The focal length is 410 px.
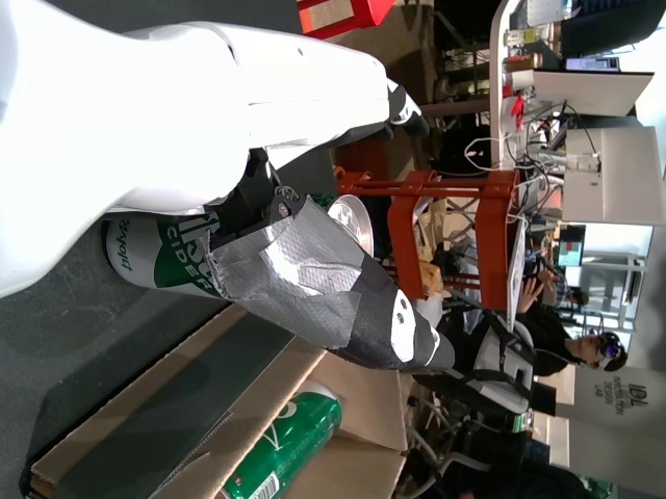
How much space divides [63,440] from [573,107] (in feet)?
5.667

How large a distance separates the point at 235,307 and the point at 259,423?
12.0 centimetres

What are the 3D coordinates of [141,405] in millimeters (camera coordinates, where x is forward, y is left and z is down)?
(220, 108, 84)

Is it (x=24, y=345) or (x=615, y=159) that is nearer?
(x=24, y=345)

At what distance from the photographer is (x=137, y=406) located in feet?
0.721

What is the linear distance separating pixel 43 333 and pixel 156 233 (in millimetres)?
76

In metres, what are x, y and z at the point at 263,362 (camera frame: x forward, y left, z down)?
(0.237, 0.045, 0.065)

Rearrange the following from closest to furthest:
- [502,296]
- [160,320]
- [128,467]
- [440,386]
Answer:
1. [128,467]
2. [160,320]
3. [502,296]
4. [440,386]

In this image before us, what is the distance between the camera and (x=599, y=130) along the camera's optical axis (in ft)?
5.246

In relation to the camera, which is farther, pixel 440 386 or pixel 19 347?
pixel 440 386

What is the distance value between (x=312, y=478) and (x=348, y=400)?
79mm

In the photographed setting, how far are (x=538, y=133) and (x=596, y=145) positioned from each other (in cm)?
21.6

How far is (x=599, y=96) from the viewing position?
4.431 ft

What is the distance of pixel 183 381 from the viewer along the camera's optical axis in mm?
233

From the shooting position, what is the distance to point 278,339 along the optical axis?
25.6 centimetres

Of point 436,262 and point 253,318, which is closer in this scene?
point 253,318

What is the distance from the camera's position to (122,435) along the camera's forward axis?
203 mm

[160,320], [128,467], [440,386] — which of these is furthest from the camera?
[440,386]

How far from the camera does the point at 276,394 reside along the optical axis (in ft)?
0.696

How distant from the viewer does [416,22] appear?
2.522 m

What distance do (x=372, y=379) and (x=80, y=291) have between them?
0.784 ft

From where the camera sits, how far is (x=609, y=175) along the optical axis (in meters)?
1.469

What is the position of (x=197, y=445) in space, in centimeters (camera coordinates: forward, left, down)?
(18.9, 6.7, 9.0)
